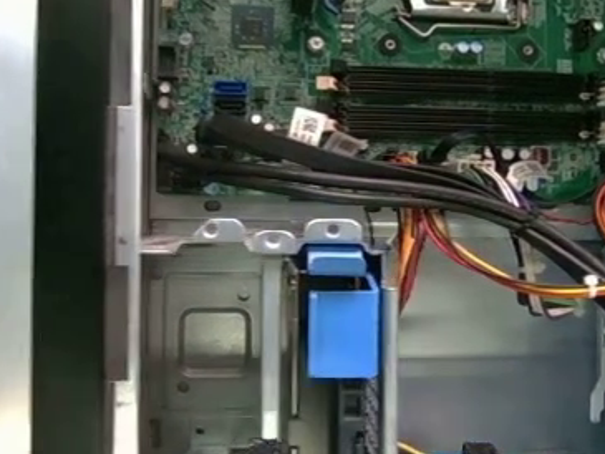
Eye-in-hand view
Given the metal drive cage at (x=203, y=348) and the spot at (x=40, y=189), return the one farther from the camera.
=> Looks like the metal drive cage at (x=203, y=348).
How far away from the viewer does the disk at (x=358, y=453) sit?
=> It's 8.0 in away.
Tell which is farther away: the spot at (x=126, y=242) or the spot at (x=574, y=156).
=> It would be the spot at (x=574, y=156).
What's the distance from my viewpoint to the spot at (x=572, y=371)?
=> Estimated at 14.3 in.
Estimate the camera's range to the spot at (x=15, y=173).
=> Maybe 13.6 in.
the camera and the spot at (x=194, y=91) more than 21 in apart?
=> No.
